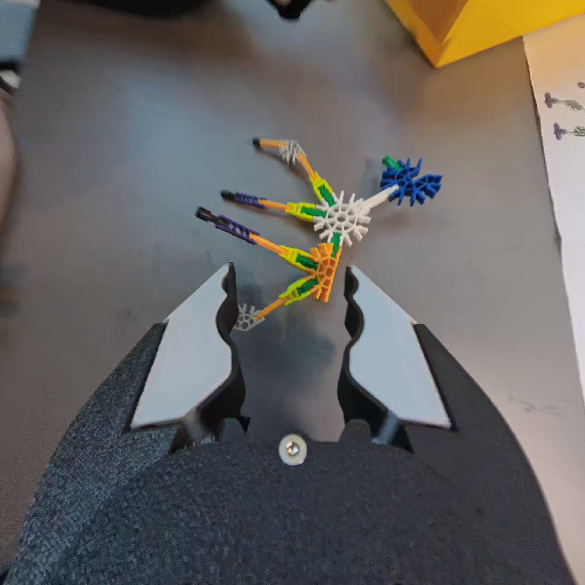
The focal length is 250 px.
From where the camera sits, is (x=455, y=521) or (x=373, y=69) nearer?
(x=455, y=521)

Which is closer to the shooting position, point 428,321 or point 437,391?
point 437,391

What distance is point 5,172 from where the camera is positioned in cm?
16.3

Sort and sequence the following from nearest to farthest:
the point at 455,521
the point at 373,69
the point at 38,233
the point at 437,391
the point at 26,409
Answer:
the point at 455,521, the point at 437,391, the point at 26,409, the point at 38,233, the point at 373,69

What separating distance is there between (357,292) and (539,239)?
6.86 inches

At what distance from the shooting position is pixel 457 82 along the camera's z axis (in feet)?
0.687

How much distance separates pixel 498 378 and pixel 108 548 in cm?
20.4

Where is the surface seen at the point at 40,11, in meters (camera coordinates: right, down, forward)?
(-0.208, -0.232, 0.203)

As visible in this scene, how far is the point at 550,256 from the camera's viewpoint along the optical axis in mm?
180

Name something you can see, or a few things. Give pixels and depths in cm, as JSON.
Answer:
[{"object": "orange fan connector", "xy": [324, 275], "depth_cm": 14.7}, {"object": "white snowflake hub", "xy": [342, 218], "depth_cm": 16.4}, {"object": "blue connector", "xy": [411, 183], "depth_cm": 16.1}]

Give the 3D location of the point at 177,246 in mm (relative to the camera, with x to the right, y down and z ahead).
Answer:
(-78, -31, 166)

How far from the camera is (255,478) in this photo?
0.156 ft

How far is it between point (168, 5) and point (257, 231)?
21.0cm

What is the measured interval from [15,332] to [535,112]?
0.415 metres

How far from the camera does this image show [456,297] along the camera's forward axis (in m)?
0.170

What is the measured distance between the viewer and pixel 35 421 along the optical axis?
13.9cm

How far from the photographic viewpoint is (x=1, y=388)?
14.1 cm

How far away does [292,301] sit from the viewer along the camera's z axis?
0.494ft
